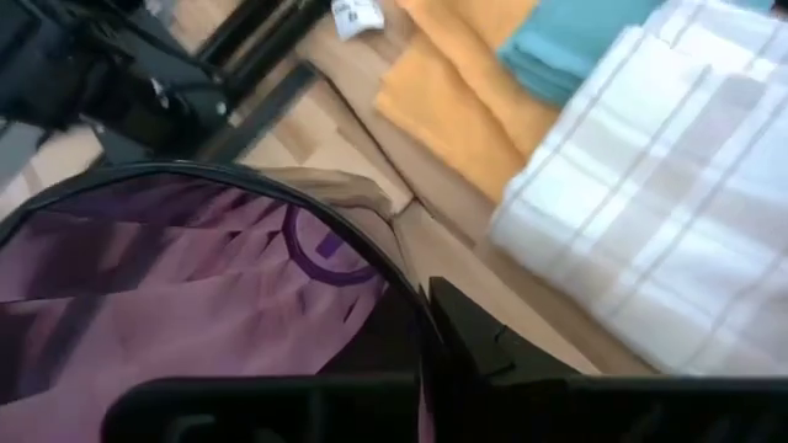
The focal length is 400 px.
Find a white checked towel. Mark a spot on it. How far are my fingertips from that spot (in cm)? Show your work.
Where the fingertips would meet: at (428, 291), depth ≈ 10.9 cm
White checked towel: at (665, 209), depth ≈ 21.0 cm
Ahead = object depth − fingertip depth = 21.0 − 10.9 = 10.1 cm
Right of the fingertips ≈ 13.7 cm
Down from the fingertips ≈ -2.6 cm
Straight-line distance = √(ahead² + right² + down²) = √(10.1² + 13.7² + (-2.6)²) = 17.2 cm
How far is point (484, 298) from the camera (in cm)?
22.3
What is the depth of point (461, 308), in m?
0.084
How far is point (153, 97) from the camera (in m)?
0.336
